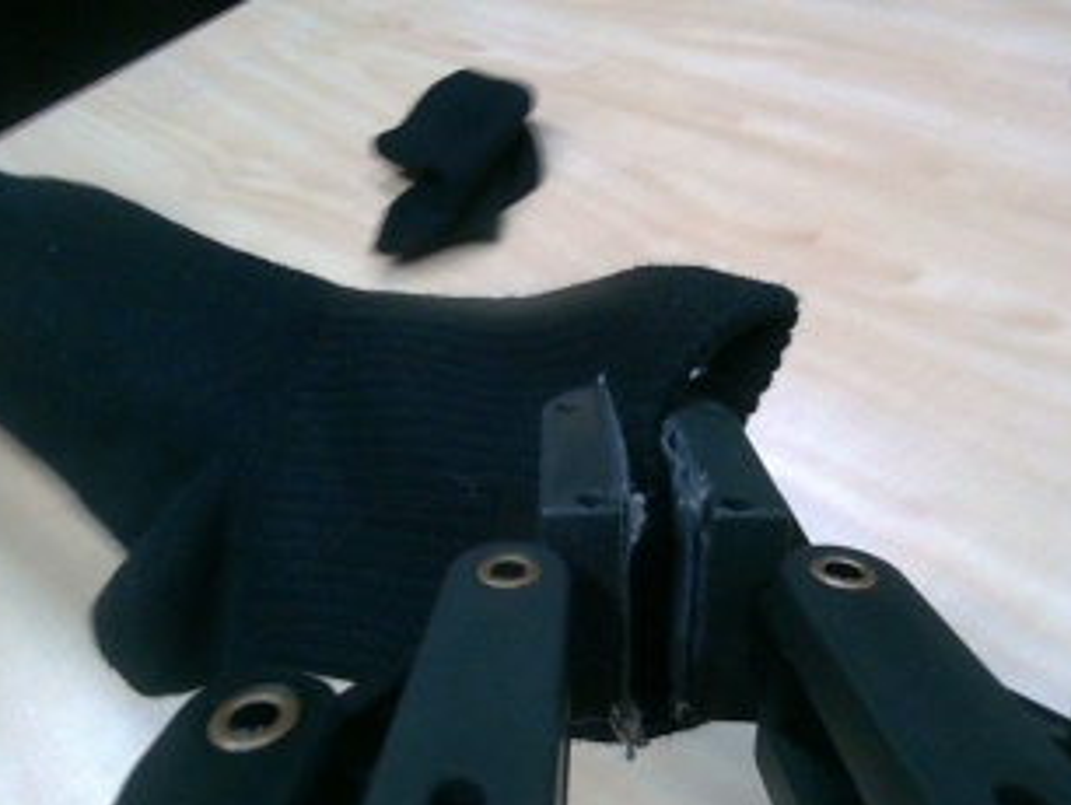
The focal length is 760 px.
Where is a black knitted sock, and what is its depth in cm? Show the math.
Position in the image: (460, 145)
Endpoints: (401, 165), (537, 161)
Apparent span = √((537 − 401)² + (165 − 161)²) = 136 px
Physical span ≈ 6.4 cm
Distance = focal length × physical span ÷ apparent span = 760 × 6.4 ÷ 136 = 35.8 cm
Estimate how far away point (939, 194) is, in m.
0.314
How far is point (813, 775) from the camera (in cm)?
6.6
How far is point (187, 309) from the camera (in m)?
0.181
